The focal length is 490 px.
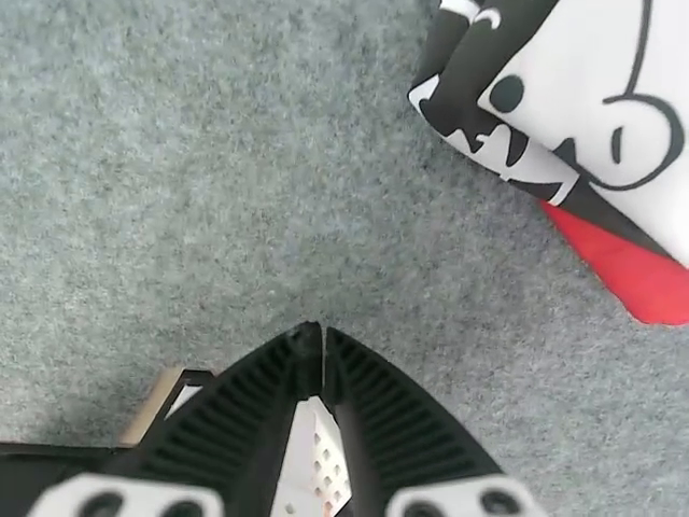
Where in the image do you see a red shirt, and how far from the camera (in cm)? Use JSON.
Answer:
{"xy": [634, 276], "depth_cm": 18.8}

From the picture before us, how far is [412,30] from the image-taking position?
180 mm

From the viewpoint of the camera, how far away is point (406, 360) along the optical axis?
0.23m

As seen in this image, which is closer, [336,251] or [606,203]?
[606,203]

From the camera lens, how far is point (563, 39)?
133 mm

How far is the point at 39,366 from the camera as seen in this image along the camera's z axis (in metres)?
0.24

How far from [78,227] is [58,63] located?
2.63 inches

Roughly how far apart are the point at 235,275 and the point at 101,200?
2.50 inches

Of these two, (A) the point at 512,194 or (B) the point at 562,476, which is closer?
(A) the point at 512,194

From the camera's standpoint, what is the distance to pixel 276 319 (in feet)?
0.74

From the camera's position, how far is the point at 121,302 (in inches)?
8.85

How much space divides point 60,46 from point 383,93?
4.85 inches

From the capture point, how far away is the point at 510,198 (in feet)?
0.67

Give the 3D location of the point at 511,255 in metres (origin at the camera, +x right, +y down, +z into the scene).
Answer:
(0.075, 0.000, 0.213)

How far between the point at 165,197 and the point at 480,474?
17.0 cm

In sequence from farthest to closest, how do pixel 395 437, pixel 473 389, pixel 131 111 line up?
pixel 473 389, pixel 131 111, pixel 395 437

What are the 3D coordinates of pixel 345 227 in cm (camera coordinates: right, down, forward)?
(0.2, -1.2, 20.9)

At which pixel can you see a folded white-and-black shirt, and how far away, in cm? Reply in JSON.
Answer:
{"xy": [581, 87], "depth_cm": 13.4}

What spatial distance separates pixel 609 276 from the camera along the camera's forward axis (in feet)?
0.63
